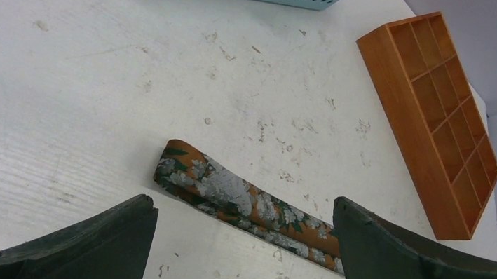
The gripper needs to line up with the fabric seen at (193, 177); what side-to-side move does that take? -> 41 mm left
